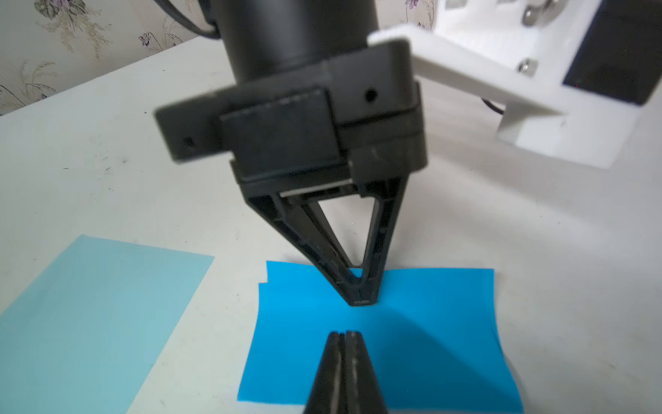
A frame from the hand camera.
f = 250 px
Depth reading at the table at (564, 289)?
12.8 centimeters.
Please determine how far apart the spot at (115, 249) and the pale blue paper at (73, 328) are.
5.1 centimeters.
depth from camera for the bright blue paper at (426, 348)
12.2 centimeters.
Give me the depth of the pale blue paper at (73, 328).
15.5 centimeters.
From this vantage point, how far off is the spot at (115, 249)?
18.9 centimeters.
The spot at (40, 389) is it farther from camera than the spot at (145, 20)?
No.
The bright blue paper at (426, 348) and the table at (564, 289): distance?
7.9 centimeters.
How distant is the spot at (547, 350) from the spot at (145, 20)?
71.2 centimeters.
